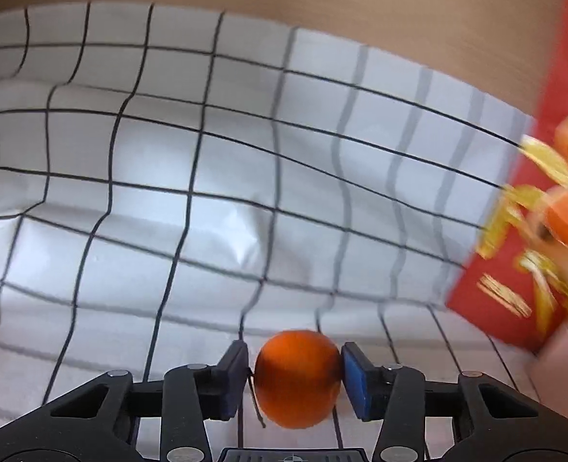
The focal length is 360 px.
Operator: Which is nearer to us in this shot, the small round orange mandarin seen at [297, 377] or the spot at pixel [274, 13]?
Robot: small round orange mandarin seen at [297, 377]
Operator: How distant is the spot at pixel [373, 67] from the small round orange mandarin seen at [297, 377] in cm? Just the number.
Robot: 19.8
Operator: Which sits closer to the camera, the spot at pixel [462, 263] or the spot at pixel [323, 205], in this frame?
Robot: spot at pixel [323, 205]
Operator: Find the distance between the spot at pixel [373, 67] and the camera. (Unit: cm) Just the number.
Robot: 22.1
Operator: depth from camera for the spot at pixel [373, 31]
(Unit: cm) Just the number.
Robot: 21.1
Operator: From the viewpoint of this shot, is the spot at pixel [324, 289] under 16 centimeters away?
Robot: no
